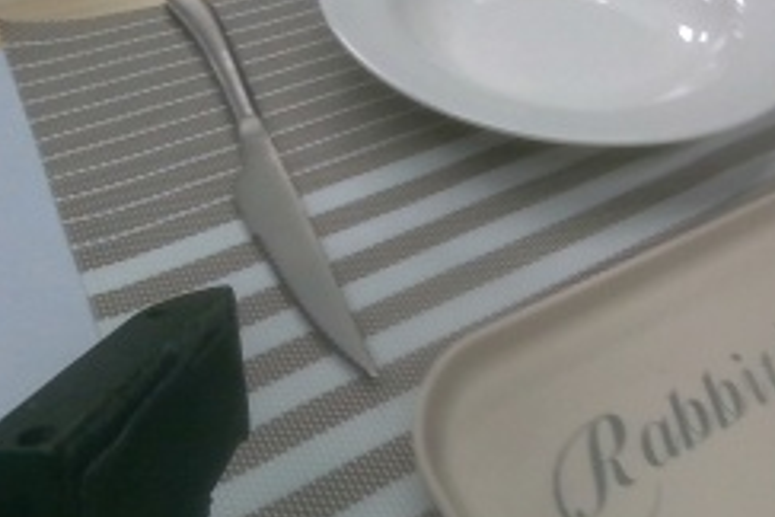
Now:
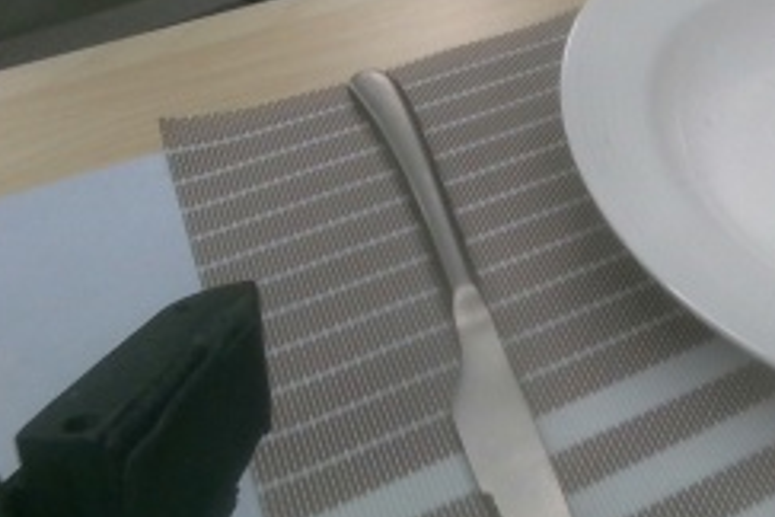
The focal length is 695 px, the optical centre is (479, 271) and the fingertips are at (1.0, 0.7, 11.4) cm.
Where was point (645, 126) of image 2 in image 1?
[389, 15]
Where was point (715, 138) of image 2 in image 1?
[447, 22]
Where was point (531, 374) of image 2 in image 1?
[299, 172]
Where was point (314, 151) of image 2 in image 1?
[134, 47]
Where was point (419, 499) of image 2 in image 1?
[205, 248]
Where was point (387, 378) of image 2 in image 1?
[186, 178]
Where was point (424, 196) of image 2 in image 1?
[221, 66]
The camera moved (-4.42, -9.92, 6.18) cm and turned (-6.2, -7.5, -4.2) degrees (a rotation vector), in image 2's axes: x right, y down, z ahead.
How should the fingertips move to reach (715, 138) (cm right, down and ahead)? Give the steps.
Match in image 1: (447, 22)
Lens distortion: small
Without the rotation = (447, 22) rotated by (6.2, 7.5, 4.2) degrees = (561, -66)
Parallax in y = -66 - 138 = -204 px
Pixels from centre = -66 - 271 = -337 px
Depth = (focal length · move down - pixels from centre · move ahead) / parallax = (695 · (-9.92) - (-337) · 6.18) / (-204) = (-6894.4 - (-2082.66)) / (-204) = -4811.74 / (-204) = 23.6 cm
Right of the camera = (x - centre x) · depth / focal length = (715 - 479) · 23.6 / 695 = 8.0 cm
Down from the camera = (y - centre y) · depth / focal length = (138 - 271) · 23.6 / 695 = -4.5 cm
Offset = (right, down, depth) - fingertips = (8.0, -4.5, 23.6) - (1.0, 0.7, 11.4) = (7.0, -5.2, 12.2) cm
If I closed now, would that point be between the fingertips? no
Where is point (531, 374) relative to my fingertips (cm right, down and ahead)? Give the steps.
Match in image 1: (299, 172)
Lens distortion: small
Without the rotation = (299, 172) rotated by (6.2, 7.5, 4.2) degrees = (401, 87)
Parallax in y = 87 - 374 = -287 px
Pixels from centre = 87 - 271 = -184 px
Depth = (focal length · move down - pixels from centre · move ahead) / parallax = (695 · (-9.92) - (-184) · 6.18) / (-287) = (-6894.4 - (-1137.12)) / (-287) = -5757.28 / (-287) = 20.1 cm
Right of the camera = (x - centre x) · depth / focal length = (531 - 479) · 20.1 / 695 = 1.5 cm
Down from the camera = (y - centre y) · depth / focal length = (374 - 271) · 20.1 / 695 = 3.0 cm
Offset = (right, down, depth) - fingertips = (1.5, 3.0, 20.1) - (1.0, 0.7, 11.4) = (0.5, 2.3, 8.7) cm
If I closed now, would that point be between the fingertips? no
